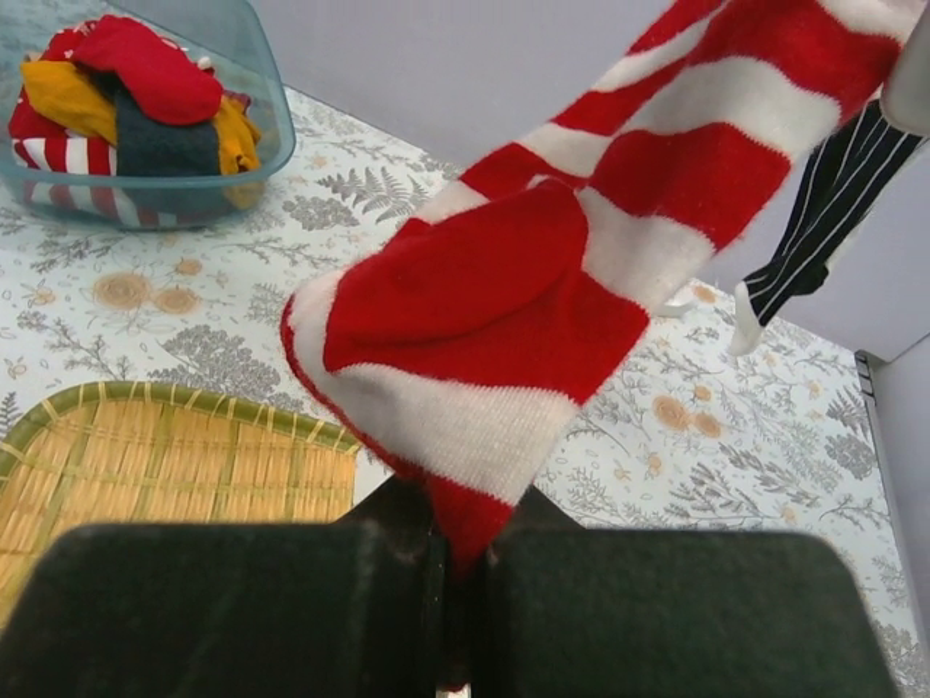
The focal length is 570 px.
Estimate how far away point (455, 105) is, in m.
0.671
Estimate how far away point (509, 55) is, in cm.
61.6
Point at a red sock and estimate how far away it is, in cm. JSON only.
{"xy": [179, 95], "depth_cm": 46.0}
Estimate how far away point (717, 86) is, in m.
0.084
